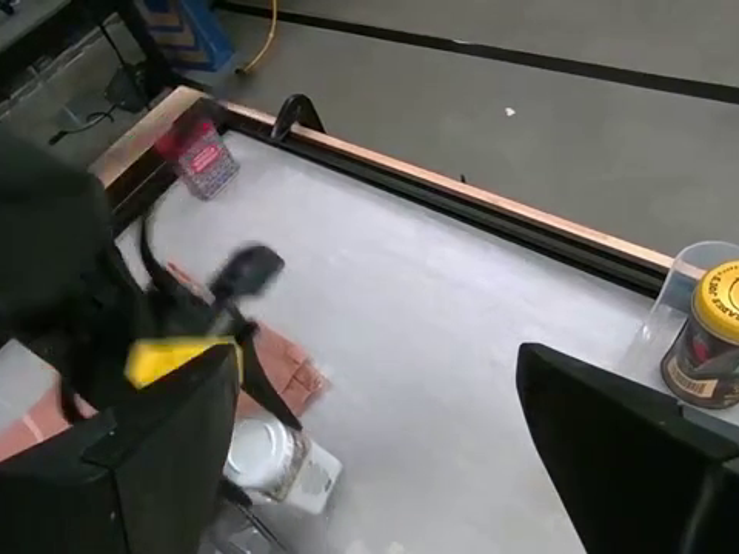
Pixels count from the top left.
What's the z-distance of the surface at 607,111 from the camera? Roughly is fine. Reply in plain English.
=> Around 170 cm.
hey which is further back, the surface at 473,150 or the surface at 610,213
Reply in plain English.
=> The surface at 473,150, I'd say.
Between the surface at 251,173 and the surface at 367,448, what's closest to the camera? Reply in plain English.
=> The surface at 367,448 is nearer the lens.
